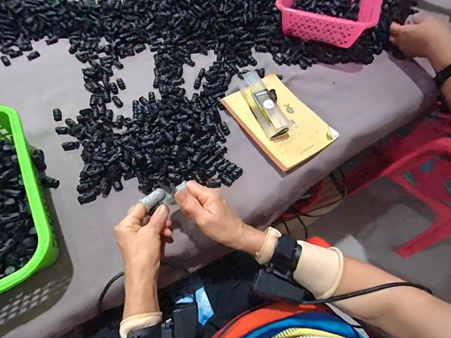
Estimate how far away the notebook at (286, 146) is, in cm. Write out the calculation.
Edges: (237, 91), (303, 162)
True size ≈ 19.7 cm
Size in the image = √((303 - 237)² + (162 - 91)²) = 97 px
Focal length ≈ 230 px
Depth = focal length · true size / size in the image = 230 · 19.7 / 97 = 46.7 cm
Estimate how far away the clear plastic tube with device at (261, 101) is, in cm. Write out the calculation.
Edges: (243, 73), (281, 135)
True size ≈ 14.6 cm
Size in the image = √((281 - 243)² + (135 - 73)²) = 73 px
Depth = focal length · true size / size in the image = 230 · 14.6 / 73 = 46.0 cm
